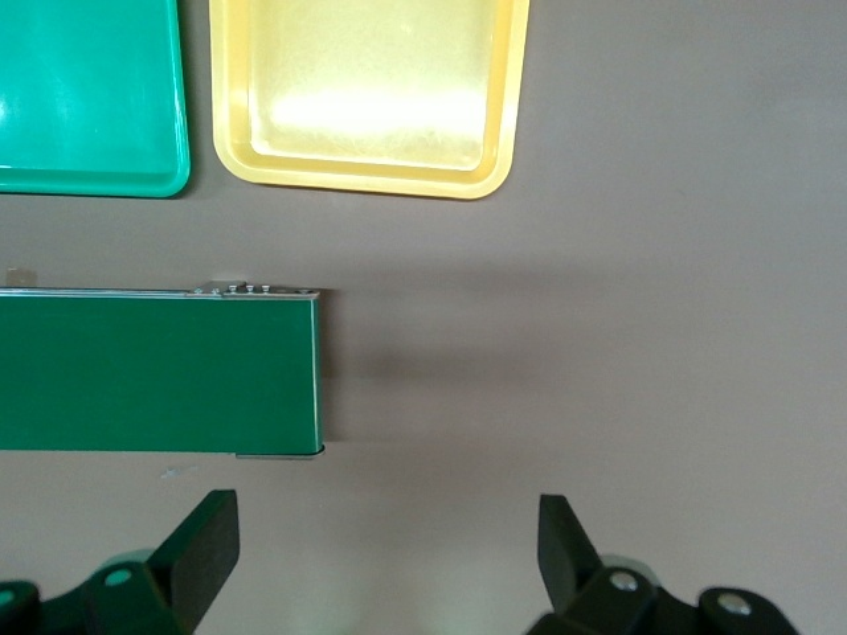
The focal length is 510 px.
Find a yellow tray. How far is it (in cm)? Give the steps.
Pixel: (372, 95)
Opposite edges: (213, 99), (518, 99)
Span in the image = 518 - 213 = 305 px
Actual span ≈ 26.4 cm
Depth = focal length * actual span / span in the image = 510 * 26.4 / 305 = 44.1 cm
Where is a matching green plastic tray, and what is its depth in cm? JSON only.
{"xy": [93, 93], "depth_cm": 46.2}
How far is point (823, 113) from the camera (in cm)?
47.0
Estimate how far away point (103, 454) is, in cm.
55.9
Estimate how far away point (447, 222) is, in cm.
49.5
